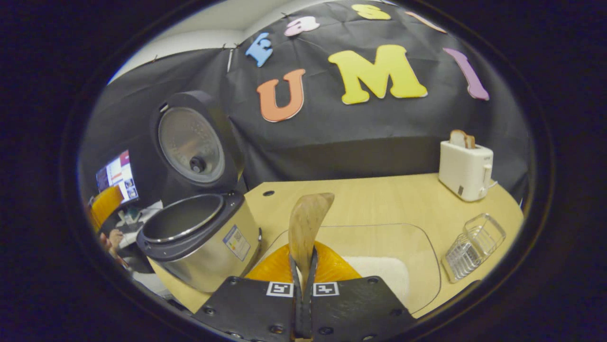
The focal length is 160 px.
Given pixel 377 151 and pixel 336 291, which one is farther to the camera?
pixel 377 151

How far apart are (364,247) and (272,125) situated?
2.586 ft

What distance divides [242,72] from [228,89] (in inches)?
6.83

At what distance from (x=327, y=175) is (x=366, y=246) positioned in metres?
0.53

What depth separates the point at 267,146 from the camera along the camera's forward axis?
2.838 ft

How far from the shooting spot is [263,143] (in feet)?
2.86

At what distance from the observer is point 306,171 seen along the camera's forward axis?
2.664 ft

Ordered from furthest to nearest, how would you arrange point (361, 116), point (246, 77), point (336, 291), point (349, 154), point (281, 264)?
point (246, 77) > point (349, 154) > point (361, 116) > point (281, 264) > point (336, 291)

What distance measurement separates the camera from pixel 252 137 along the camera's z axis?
90.9 centimetres

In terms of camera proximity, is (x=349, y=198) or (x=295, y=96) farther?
(x=295, y=96)

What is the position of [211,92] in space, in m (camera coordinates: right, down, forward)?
(-0.634, -0.734, 0.772)

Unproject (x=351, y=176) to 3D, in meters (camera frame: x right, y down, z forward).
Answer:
(0.236, -0.041, 0.704)

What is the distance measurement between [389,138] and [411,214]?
36.9cm

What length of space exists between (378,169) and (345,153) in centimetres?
16.5

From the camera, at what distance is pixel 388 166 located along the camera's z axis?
589 mm

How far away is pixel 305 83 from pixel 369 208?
684 millimetres

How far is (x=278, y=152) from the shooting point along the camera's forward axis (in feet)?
2.77

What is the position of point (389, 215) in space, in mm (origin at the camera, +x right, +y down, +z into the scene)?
(225, 89, 347)

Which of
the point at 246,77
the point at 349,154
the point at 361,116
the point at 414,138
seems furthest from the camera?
the point at 246,77

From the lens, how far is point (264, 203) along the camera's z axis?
1.882 ft

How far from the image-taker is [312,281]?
0.251ft

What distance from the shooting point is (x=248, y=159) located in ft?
3.32
